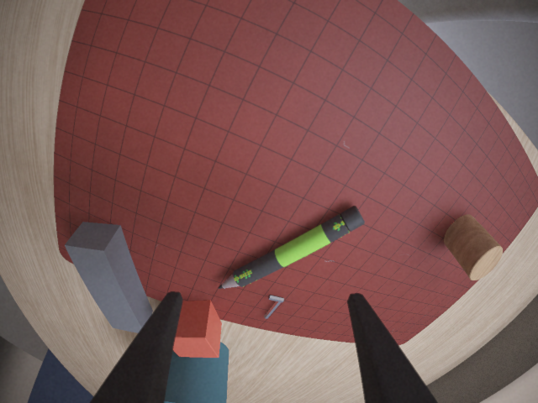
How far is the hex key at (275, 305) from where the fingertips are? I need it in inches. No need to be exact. 4 in from the fingertips.
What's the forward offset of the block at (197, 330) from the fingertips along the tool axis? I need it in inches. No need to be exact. Roughly 1 in ahead of the tips.
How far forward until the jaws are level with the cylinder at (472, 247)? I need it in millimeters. Still 37 mm.
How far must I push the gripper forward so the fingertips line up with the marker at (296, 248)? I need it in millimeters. Something like 52 mm.
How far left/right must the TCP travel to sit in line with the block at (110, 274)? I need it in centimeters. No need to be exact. Something like 11 cm left.
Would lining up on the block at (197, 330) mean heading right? no
